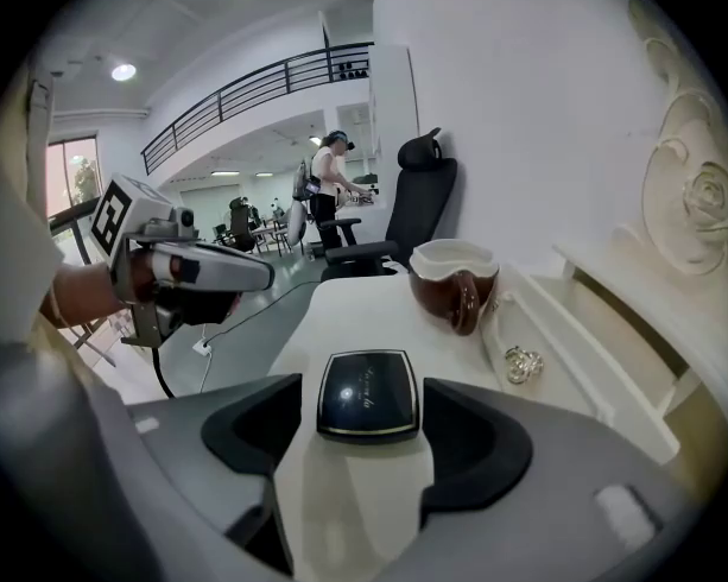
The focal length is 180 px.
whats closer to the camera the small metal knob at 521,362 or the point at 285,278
The small metal knob at 521,362
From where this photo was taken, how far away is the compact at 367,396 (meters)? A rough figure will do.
0.11 m
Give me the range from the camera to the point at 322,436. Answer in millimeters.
97 mm
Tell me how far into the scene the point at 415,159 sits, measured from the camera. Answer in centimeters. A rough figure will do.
71 cm
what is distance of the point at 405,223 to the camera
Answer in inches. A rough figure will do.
34 in
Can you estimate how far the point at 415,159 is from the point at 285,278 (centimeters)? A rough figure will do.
206 cm
